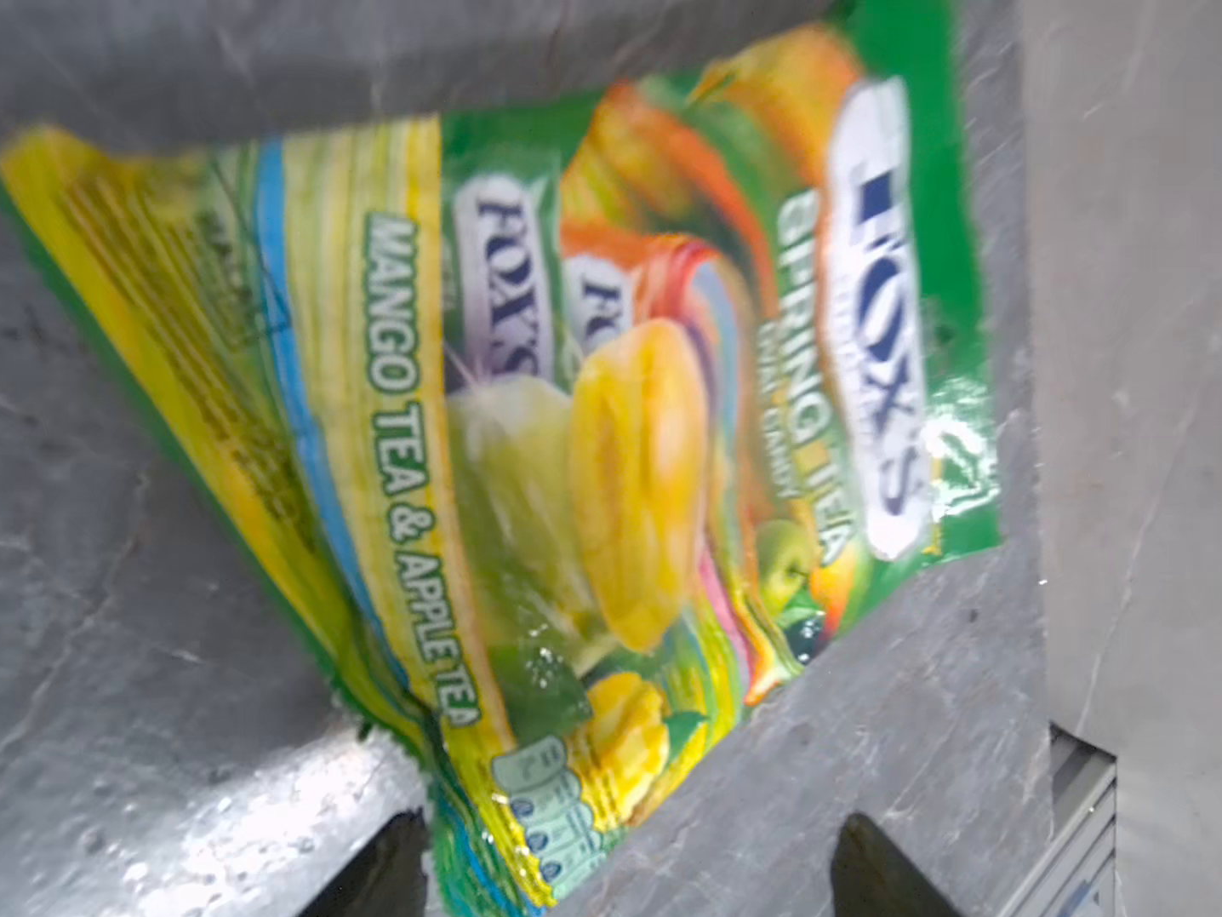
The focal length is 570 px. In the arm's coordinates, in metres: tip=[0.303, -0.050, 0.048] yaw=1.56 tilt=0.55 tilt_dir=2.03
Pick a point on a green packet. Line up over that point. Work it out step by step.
Green packet: at (558, 374)
Spot straight below the gripper: (601, 797)
Offset right in the picture ~ -0.006 m
Offset up in the picture ~ 0.070 m
Picture right, in the arm's axes = (cos(yaw), sin(yaw)) = (cos(1.56), sin(1.56)) = (0.011, 1.000)
Picture up, in the arm's axes = (-sin(yaw), cos(yaw)) = (-1.000, 0.011)
Move = offset right * picture right + offset up * picture up = -0.006 * (0.011, 1.000) + 0.070 * (-1.000, 0.011) = (-0.070, -0.005) m
Goal = tip + move = (0.303, -0.050) + (-0.070, -0.005) = (0.233, -0.055) m
Length of the move = sqrt((-0.070)**2 + (-0.005)**2) = 0.070 m
Already lined up (within 0.02 m)? 0.070 >= 0.02, so no
